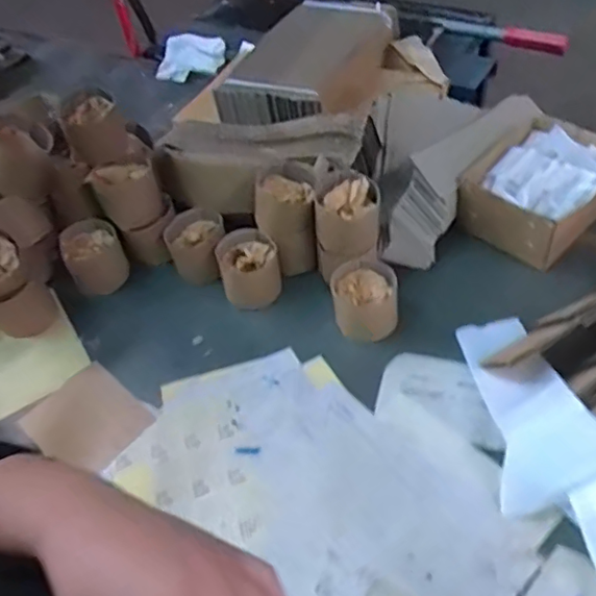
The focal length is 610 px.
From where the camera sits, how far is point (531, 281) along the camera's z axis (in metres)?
0.81

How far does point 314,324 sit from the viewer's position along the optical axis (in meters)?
0.78

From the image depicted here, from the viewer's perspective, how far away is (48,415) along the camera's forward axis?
747mm

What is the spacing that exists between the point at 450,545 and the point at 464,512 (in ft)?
0.12

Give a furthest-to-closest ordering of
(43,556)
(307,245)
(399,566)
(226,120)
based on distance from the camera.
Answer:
(226,120), (307,245), (399,566), (43,556)

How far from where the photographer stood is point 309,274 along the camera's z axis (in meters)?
0.85

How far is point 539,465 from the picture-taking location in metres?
0.60

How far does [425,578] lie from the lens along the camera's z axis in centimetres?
57.0

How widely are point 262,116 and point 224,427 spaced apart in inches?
21.95

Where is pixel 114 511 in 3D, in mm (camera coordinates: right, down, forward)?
(-98, 113, 321)

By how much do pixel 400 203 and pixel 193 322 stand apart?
12.58 inches

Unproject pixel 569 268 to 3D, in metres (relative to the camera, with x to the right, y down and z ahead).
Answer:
(0.363, -0.040, 0.809)

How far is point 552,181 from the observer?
0.81 metres

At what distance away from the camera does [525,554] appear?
0.57 metres

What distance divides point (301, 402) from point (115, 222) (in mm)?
420

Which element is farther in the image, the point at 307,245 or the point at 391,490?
the point at 307,245

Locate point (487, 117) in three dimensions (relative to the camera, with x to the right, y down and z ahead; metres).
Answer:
(0.274, -0.261, 0.886)

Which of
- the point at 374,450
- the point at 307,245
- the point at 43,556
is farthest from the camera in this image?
the point at 307,245

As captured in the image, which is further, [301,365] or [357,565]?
[301,365]

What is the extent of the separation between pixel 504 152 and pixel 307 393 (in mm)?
458

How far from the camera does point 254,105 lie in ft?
3.33

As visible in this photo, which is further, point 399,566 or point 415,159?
point 415,159

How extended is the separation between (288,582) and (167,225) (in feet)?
1.66
